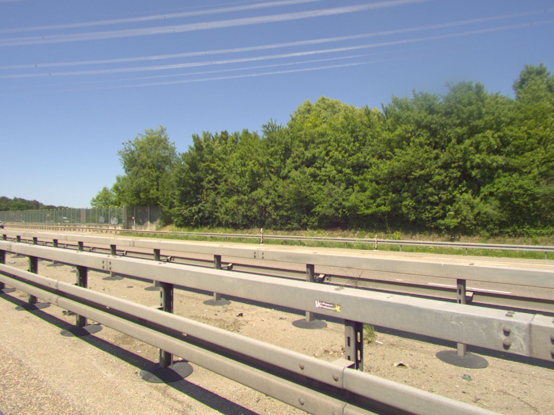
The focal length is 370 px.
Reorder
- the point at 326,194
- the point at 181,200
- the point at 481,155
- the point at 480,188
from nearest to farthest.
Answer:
the point at 481,155 → the point at 480,188 → the point at 326,194 → the point at 181,200

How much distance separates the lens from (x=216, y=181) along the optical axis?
42.5 m

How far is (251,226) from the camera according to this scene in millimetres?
38617

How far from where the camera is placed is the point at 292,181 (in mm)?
36360

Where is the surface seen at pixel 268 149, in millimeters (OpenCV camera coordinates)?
(-880, -5953, 38949)

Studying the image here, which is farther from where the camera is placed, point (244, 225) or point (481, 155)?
point (244, 225)

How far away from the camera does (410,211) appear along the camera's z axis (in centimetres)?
2912

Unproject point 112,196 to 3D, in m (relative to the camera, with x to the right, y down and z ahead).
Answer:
(-27.63, -1.84, 61.25)

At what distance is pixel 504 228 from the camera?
1043 inches

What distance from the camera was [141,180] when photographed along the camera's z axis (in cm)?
4726

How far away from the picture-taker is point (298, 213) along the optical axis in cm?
3505

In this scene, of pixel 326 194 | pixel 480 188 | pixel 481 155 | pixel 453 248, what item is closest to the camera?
pixel 453 248

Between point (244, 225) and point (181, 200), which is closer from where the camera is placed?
point (244, 225)

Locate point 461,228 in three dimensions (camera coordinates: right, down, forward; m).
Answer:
(13.74, 1.57, 27.92)

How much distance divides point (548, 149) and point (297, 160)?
20.3 m

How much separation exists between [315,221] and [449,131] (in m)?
13.3

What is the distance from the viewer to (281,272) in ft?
37.9

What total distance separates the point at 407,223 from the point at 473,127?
849 cm

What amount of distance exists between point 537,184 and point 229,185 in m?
27.1

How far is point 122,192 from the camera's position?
5398cm

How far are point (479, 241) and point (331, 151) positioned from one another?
14570mm

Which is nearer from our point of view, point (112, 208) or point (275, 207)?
point (275, 207)

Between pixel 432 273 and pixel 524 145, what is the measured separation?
2080 cm
